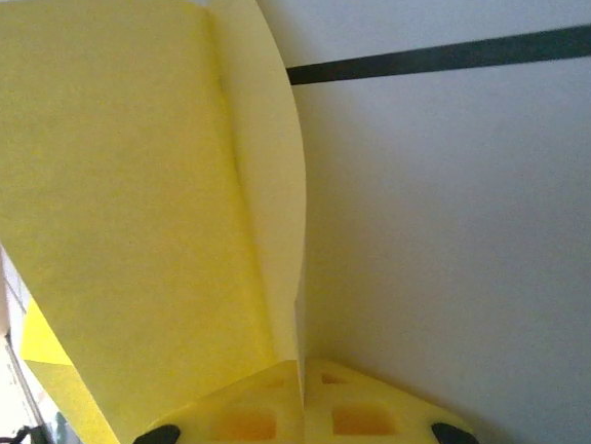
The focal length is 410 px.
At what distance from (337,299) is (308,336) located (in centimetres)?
1.5

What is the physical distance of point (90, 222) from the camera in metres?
0.09

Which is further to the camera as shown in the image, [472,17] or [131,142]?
[131,142]

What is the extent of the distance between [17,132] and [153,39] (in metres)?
0.04

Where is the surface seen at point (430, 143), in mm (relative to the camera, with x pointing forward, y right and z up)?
(71, 23, 14)

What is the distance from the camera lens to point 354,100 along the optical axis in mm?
82

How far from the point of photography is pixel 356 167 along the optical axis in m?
0.08

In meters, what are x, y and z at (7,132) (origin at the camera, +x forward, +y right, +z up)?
(0.077, -0.055, 0.017)

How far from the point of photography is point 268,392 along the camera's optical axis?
0.07 m

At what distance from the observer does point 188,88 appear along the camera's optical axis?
99 mm

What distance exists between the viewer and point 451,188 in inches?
2.71

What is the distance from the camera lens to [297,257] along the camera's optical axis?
99 millimetres

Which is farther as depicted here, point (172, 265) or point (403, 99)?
point (172, 265)

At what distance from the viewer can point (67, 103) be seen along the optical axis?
0.08 metres

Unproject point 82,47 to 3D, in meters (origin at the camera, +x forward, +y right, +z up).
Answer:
(0.083, -0.044, 0.036)

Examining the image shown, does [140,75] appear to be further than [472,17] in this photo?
Yes

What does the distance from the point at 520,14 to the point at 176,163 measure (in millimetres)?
73

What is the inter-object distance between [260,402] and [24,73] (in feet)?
0.25

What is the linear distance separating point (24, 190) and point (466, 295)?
85mm

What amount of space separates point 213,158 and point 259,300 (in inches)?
1.54

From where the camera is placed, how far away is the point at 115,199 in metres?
0.09
